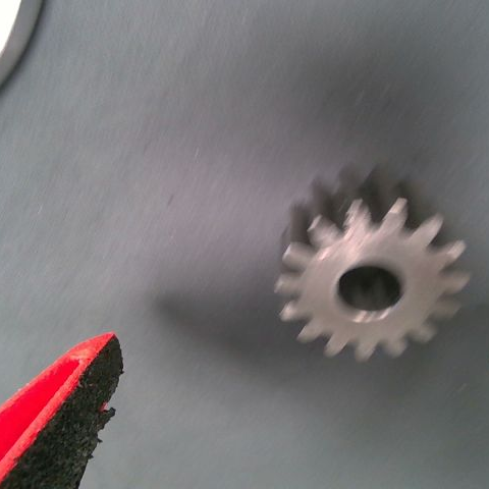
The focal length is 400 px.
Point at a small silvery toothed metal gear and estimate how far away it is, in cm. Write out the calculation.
Pixel: (368, 279)
Opposite edges: (293, 208), (432, 334)
Span in the image = sqrt((432 - 293)^2 + (334 - 208)^2) = 188 px
Actual span ≈ 4.6 cm
Distance = focal length * actual span / span in the image = 400 * 4.6 / 188 = 9.8 cm
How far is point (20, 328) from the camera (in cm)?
13.1
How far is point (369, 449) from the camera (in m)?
0.15
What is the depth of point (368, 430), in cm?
14.7
